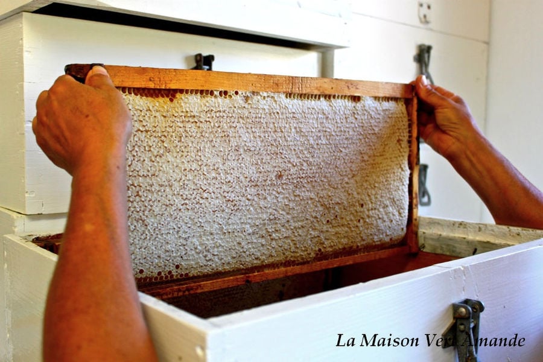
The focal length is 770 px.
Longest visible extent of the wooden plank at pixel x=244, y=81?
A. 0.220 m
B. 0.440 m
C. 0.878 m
B.
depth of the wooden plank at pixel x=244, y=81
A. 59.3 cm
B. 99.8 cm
B.
